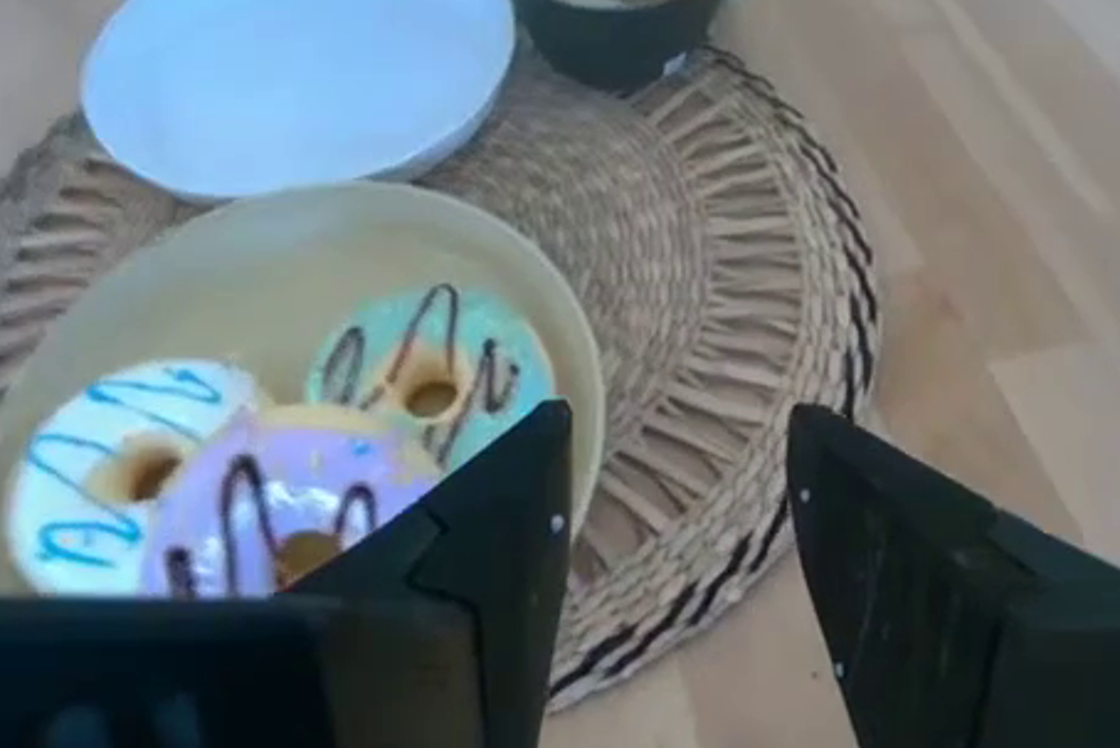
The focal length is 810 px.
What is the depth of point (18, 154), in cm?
37.3
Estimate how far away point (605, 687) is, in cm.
24.2
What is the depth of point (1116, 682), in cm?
4.7
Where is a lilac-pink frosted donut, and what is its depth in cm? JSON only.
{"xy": [309, 472], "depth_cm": 20.5}
